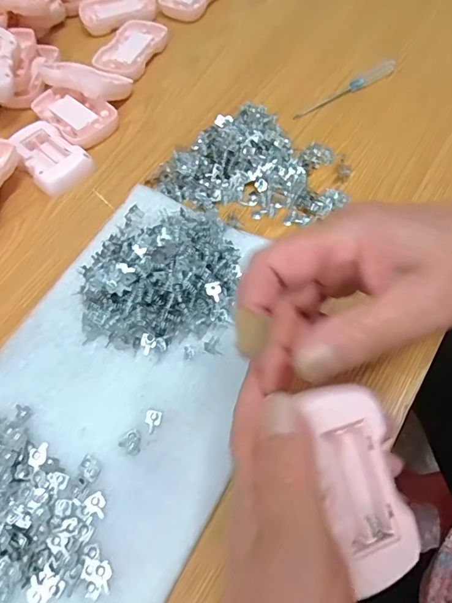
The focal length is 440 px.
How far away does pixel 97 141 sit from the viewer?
1.413ft

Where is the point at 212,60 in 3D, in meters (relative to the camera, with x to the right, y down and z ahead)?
(-0.015, -0.266, 0.489)

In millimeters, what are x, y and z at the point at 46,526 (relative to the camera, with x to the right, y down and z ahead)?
(-105, 132, 258)

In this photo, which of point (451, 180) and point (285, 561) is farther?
point (451, 180)

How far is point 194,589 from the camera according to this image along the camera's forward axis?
242mm

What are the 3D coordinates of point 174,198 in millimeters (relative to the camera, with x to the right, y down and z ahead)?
(-45, -90, 386)

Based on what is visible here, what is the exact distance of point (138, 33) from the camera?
501mm

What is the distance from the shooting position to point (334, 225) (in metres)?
0.195

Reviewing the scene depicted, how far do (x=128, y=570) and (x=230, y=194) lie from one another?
0.285 m

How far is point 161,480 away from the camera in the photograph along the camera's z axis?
0.877ft

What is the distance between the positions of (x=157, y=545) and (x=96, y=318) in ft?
0.498

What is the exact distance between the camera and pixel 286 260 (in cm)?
19.5

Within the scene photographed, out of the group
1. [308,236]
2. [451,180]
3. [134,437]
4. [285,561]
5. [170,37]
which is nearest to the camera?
[285,561]

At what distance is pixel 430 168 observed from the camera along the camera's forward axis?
15.61 inches

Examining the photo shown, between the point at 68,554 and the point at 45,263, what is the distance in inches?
8.80

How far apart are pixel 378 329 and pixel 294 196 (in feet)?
0.719

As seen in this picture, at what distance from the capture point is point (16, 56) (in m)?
0.454

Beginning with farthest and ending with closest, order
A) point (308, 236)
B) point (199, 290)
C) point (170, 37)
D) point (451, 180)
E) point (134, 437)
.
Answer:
point (170, 37), point (451, 180), point (199, 290), point (134, 437), point (308, 236)

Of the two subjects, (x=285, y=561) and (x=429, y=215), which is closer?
(x=285, y=561)

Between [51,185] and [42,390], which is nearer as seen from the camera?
[42,390]

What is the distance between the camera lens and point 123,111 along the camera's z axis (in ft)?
1.498

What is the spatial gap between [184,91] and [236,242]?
8.91 inches

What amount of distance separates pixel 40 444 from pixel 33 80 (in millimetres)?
385
